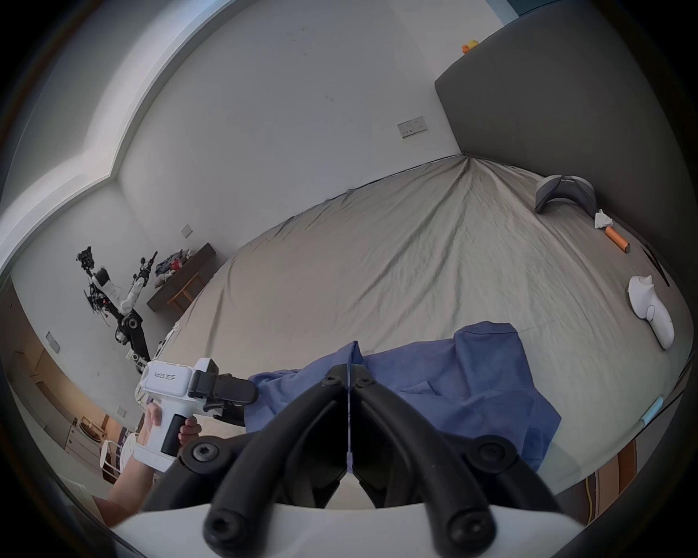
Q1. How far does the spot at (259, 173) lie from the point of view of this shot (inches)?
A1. Along the camera's viewing axis, the spot at (259, 173) is 51.3 in out.

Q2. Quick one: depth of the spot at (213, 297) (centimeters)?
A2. The camera sees the spot at (213, 297) at a depth of 94.3 cm.

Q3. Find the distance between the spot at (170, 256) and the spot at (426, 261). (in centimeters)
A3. The spot at (170, 256) and the spot at (426, 261) are 251.6 cm apart.

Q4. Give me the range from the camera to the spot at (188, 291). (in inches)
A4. From the viewpoint of this photo, the spot at (188, 291) is 56.7 in away.

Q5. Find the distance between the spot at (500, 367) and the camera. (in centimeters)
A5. The camera is separated from the spot at (500, 367) by 16.1 cm.

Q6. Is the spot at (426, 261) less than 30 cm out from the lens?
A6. No

